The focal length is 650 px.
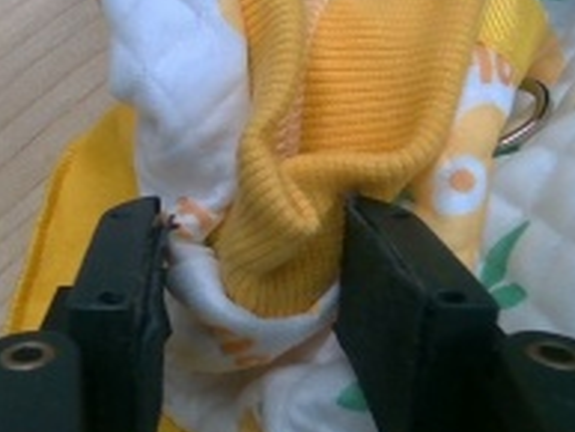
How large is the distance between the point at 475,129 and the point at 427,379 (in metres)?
0.039

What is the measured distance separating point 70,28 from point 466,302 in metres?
0.130

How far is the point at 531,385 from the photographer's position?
6.6 centimetres

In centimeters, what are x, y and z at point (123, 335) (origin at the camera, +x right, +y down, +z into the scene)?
(-1.8, 1.3, 6.9)

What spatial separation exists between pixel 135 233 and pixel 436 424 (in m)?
0.042

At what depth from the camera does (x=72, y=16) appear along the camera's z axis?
0.538 ft

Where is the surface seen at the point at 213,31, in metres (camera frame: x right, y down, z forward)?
(-0.011, -0.027, 0.094)

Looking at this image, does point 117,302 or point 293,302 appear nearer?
point 117,302

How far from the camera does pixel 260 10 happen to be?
0.316ft

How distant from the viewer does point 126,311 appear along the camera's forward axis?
2.69 inches

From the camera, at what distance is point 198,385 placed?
0.100 metres

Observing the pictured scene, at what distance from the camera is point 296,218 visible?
8.2cm

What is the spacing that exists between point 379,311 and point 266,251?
16 millimetres

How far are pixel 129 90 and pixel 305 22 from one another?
2.7 centimetres

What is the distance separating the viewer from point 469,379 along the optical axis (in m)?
0.076

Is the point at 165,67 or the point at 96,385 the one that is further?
the point at 165,67

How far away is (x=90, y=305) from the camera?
68 mm

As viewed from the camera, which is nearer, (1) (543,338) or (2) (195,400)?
(1) (543,338)

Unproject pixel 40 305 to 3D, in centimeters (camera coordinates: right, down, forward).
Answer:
(-5.1, 1.8, 12.6)

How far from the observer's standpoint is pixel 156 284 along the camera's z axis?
81 millimetres

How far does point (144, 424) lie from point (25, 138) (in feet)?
0.306
